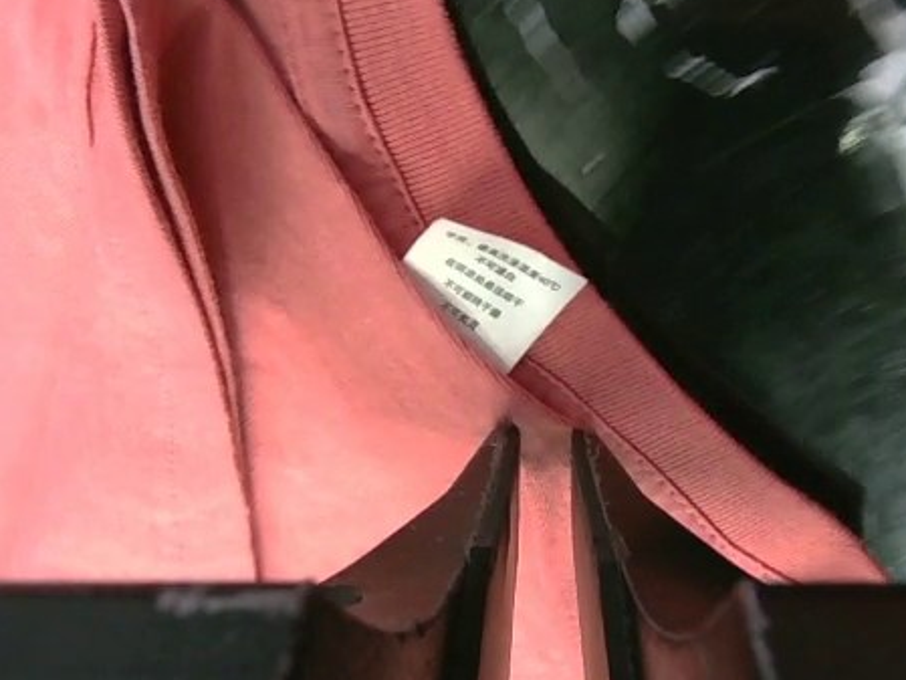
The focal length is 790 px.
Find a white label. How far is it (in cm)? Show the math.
Pixel: (501, 291)
Edge pixels: (431, 226), (545, 326)
Size in the image = √((545 − 431)² + (326 − 226)²) = 152 px
True size ≈ 2.6 cm
Distance from the camera = focal length × true size ÷ size in the image = 790 × 2.6 ÷ 152 = 13.5 cm
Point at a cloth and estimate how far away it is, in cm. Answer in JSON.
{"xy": [192, 109], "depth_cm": 13.0}
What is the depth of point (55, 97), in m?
0.138
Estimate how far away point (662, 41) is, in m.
0.115
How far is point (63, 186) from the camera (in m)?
0.146
